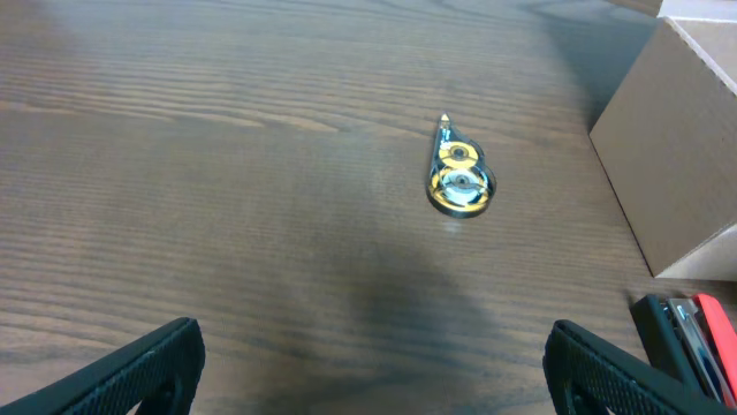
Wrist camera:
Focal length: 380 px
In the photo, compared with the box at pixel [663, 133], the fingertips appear lower.
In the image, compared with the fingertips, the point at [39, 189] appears higher.
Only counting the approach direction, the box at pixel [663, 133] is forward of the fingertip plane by 0.152 meters.
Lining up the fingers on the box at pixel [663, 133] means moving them 0.179 meters right and 0.014 meters up.
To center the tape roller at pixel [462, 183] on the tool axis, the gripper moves 0.063 meters right and 0.026 meters down.
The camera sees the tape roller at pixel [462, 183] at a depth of 0.258 meters.
